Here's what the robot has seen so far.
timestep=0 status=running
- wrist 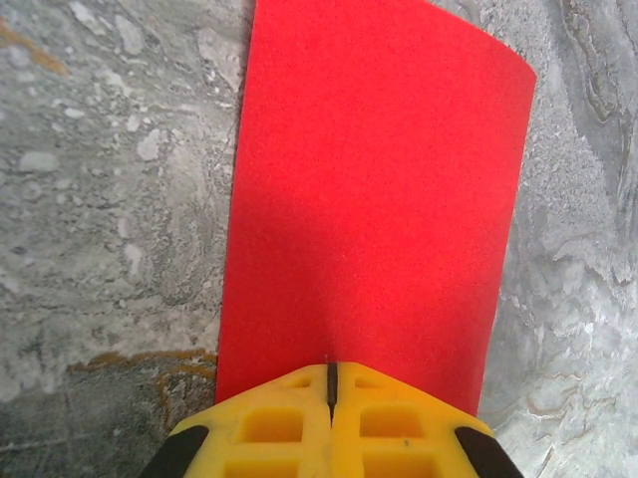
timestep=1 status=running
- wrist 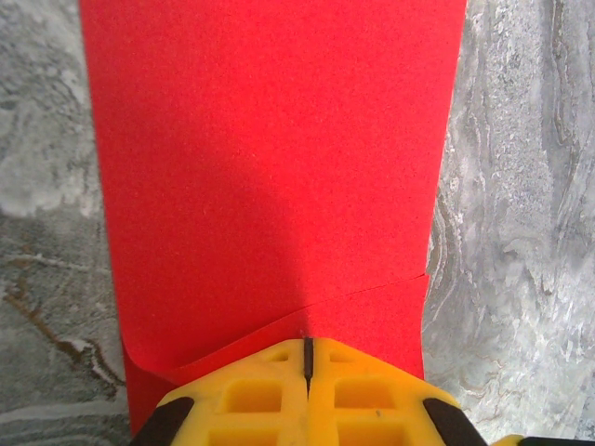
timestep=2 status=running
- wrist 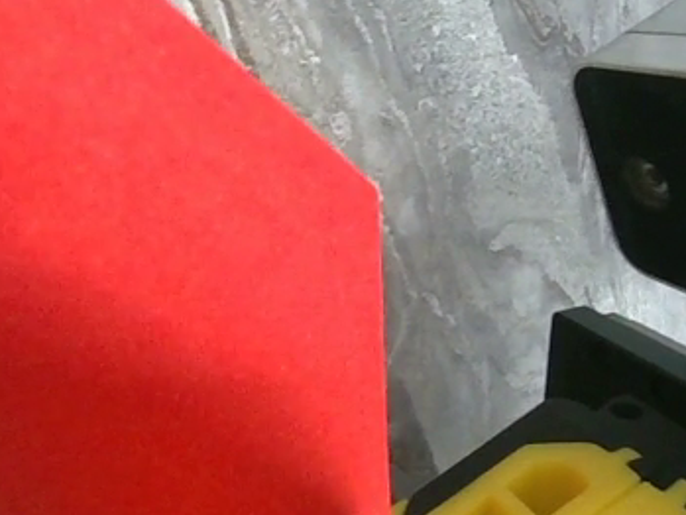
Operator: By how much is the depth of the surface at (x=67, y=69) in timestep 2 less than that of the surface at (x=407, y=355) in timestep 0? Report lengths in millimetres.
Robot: 46 mm
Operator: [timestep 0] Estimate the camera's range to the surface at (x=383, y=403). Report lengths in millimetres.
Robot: 71 mm
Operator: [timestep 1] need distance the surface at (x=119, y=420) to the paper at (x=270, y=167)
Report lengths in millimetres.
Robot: 56 mm
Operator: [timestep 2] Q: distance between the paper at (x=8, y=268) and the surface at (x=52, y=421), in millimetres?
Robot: 14 mm
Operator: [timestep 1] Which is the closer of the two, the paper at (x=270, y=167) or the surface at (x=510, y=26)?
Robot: the paper at (x=270, y=167)
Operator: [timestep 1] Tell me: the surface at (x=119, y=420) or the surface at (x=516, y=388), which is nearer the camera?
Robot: the surface at (x=119, y=420)
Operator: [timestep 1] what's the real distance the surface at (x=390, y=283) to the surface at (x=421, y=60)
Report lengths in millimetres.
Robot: 65 mm
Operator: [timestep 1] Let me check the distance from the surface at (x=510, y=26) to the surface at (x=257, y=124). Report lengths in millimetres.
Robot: 118 mm
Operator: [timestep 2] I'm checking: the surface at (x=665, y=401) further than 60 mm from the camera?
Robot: yes
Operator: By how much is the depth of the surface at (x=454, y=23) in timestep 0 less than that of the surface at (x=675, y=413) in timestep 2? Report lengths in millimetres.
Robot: 31 mm
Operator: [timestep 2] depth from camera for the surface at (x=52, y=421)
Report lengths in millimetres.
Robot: 65 mm
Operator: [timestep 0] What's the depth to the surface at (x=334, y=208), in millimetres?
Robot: 89 mm
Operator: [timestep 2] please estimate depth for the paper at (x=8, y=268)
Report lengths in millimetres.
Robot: 61 mm
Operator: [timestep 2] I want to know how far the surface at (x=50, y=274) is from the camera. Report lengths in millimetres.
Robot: 63 mm
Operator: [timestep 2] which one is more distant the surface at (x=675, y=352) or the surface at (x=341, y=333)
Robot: the surface at (x=675, y=352)
